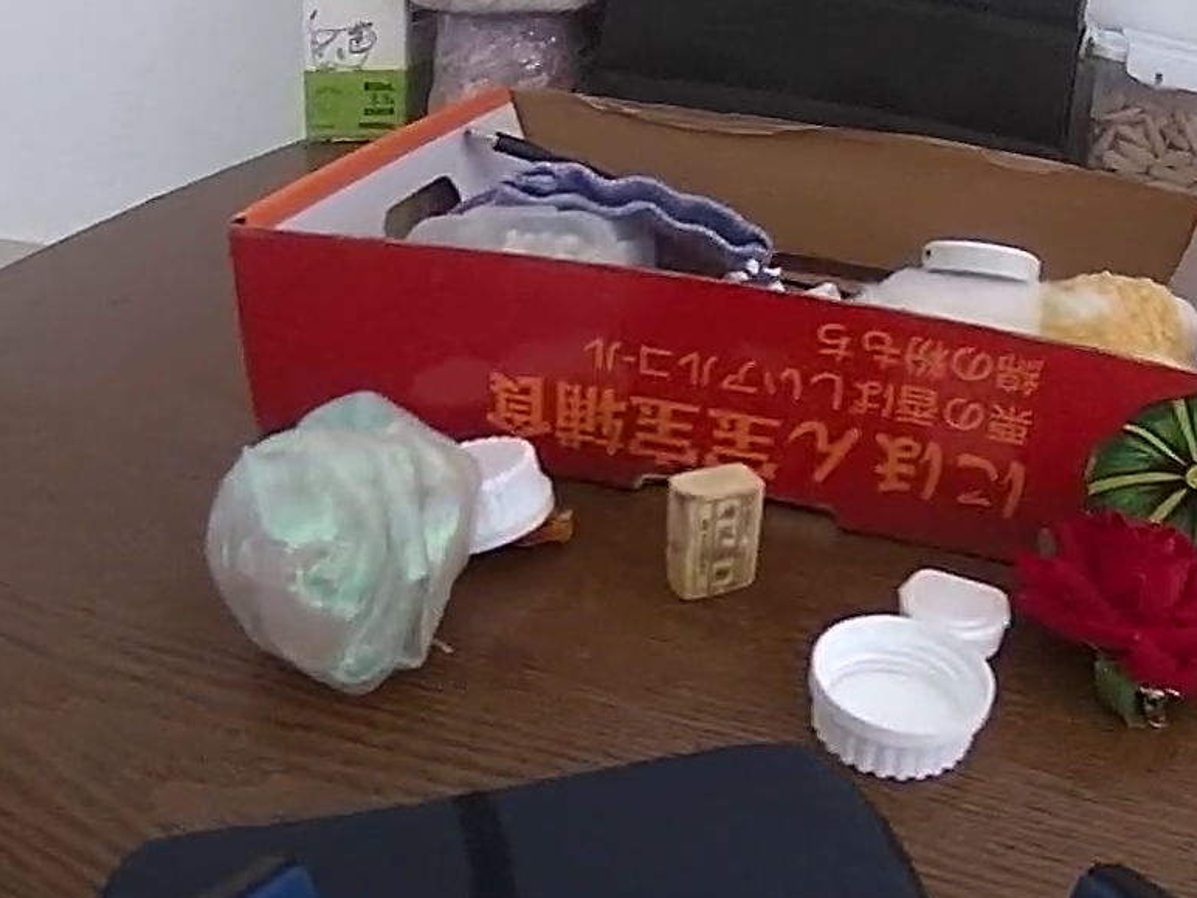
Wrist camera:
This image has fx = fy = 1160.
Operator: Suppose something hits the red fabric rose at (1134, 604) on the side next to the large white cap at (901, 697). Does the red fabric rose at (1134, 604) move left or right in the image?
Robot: Right.
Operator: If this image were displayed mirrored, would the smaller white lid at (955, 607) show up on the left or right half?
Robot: Left.
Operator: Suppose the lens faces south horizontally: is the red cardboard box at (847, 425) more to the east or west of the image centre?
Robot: West.
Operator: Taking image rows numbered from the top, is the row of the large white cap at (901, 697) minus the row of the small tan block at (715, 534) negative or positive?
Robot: Positive.
